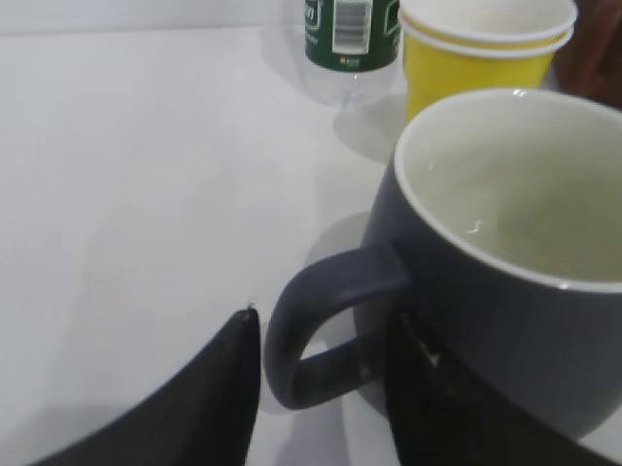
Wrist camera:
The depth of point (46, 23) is 38 cm.
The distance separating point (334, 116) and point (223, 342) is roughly 22 cm.
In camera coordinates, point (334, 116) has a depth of 30 cm.
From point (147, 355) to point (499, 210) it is 14 cm.
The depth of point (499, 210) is 18 cm.
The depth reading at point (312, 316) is 12 cm.
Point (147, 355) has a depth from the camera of 18 cm.
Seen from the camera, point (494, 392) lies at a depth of 8 cm.
